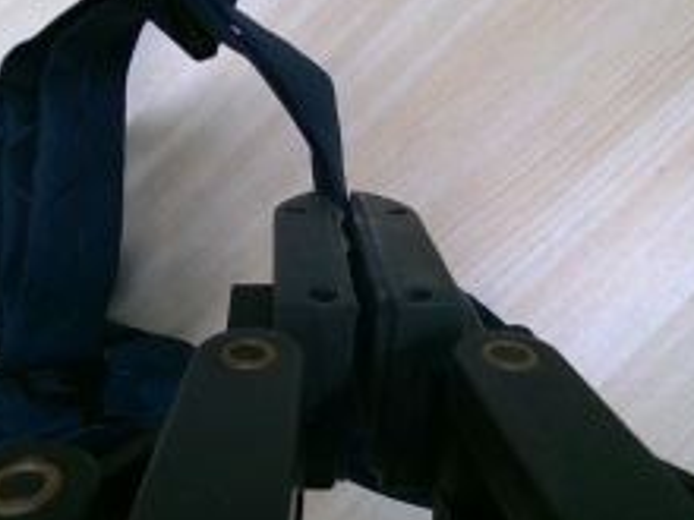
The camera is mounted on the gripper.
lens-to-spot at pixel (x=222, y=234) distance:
157 mm
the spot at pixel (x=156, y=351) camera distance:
137 mm
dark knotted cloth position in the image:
(x=55, y=190)
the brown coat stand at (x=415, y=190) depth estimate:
Not visible
